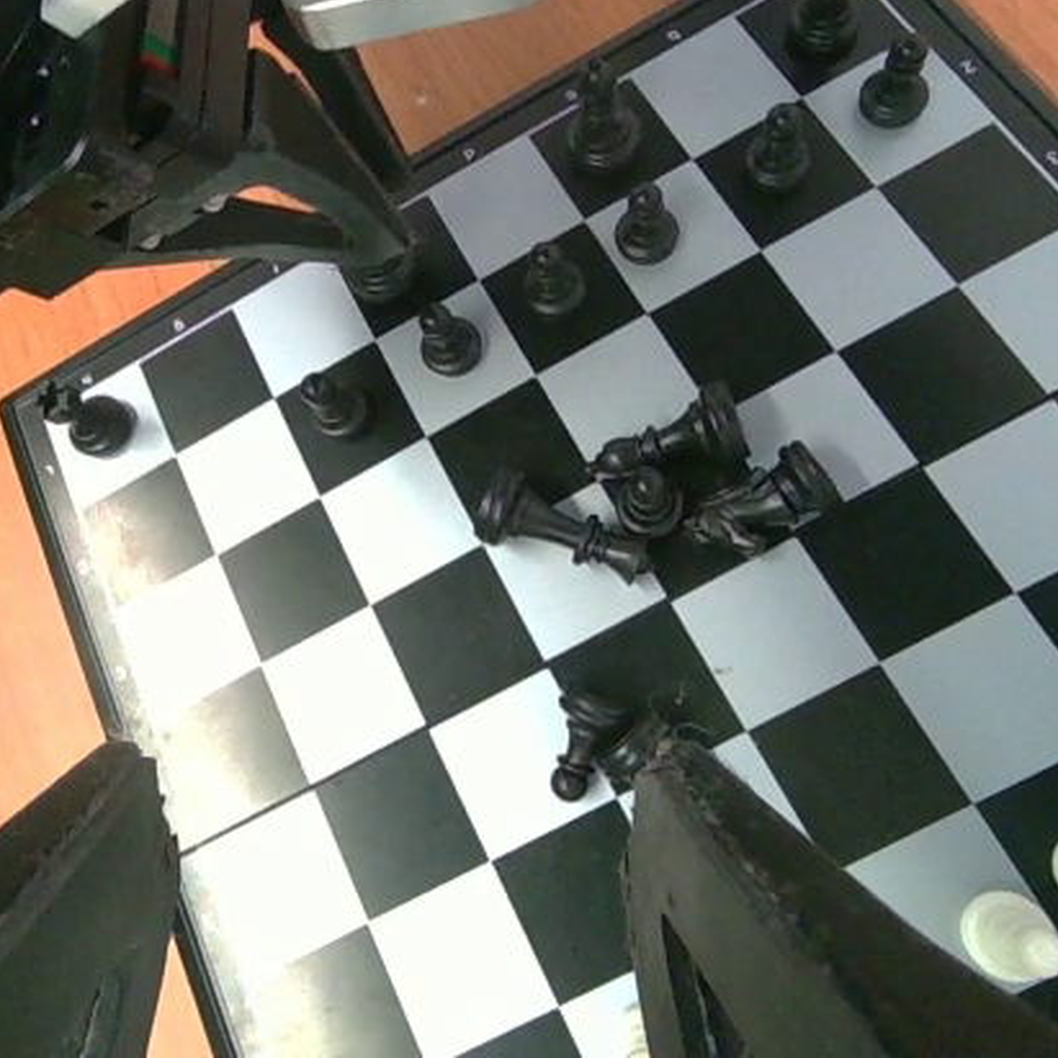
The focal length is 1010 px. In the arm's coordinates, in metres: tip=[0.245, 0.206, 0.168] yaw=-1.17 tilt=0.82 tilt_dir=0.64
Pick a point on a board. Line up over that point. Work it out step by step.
Board: pixel (953, 673)
Where the gripper would land: (554, 799)
Gap right in the picture ~ 0.084 m
Gap up in the picture ~ 0.025 m
Picture right, in the arm's axes = (cos(yaw), sin(yaw)) = (cos(-1.17), sin(-1.17)) = (0.390, -0.921)
Picture up, in the arm's axes = (-sin(yaw), cos(yaw)) = (0.921, 0.390)
Move = gap right * picture right + gap up * picture up = 0.084 * (0.390, -0.921) + 0.025 * (0.921, 0.390) = (0.056, -0.068) m
New position = tip + move = (0.245, 0.206) + (0.056, -0.068) = (0.301, 0.138) m
Length of the move = sqrt(0.056**2 + (-0.068)**2) = 0.088 m
Lined up to begin with (within 0.02 m)? 0.088 >= 0.02, so no
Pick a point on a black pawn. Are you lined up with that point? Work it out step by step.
Black pawn: pixel (894, 93)
Where the gripper would land: (554, 799)
Gap right in the picture ~ 0.091 m
Gap up in the picture ~ 0.161 m
Picture right, in the arm's axes = (cos(yaw), sin(yaw)) = (cos(-1.17), sin(-1.17)) = (0.390, -0.921)
Picture up, in the arm's axes = (-sin(yaw), cos(yaw)) = (0.921, 0.390)
Move = gap right * picture right + gap up * picture up = 0.091 * (0.390, -0.921) + 0.161 * (0.921, 0.390) = (0.184, -0.021) m
New position = tip + move = (0.245, 0.206) + (0.184, -0.021) = (0.429, 0.185) m
Length of the move = sqrt(0.184**2 + (-0.021)**2) = 0.185 m
Lined up (within 0.02 m)? 0.185 >= 0.02, so no
